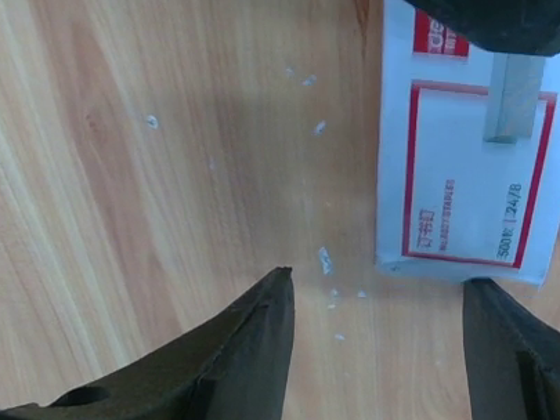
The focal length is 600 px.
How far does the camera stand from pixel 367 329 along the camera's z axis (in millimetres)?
164

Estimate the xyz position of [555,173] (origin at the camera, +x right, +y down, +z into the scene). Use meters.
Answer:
(0.053, -0.007, 0.109)

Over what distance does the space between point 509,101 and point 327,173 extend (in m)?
0.05

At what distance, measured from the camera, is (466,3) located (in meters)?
0.07

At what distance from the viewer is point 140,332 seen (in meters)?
0.19

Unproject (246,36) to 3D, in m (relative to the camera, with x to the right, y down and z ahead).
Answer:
(-0.006, -0.036, 0.128)

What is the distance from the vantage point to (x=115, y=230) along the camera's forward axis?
17.1cm

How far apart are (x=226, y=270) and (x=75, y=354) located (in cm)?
7.3

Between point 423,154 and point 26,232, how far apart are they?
0.12 m

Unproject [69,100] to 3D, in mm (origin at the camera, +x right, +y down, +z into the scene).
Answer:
(-48, -26, 151)

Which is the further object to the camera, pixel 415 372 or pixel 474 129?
pixel 415 372

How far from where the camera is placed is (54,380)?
0.22 metres

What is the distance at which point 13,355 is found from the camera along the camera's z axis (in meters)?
0.22

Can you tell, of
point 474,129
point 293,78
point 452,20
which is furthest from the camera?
point 293,78

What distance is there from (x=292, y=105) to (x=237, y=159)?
21mm

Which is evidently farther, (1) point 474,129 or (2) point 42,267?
(2) point 42,267

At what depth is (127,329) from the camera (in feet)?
0.63

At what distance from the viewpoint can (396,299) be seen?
0.15 meters

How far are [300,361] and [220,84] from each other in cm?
8.6

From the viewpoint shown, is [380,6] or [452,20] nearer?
[452,20]

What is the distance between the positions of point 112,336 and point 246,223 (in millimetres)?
70

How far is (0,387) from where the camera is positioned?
0.759ft

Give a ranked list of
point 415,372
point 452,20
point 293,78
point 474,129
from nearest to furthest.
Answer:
point 452,20 → point 474,129 → point 293,78 → point 415,372
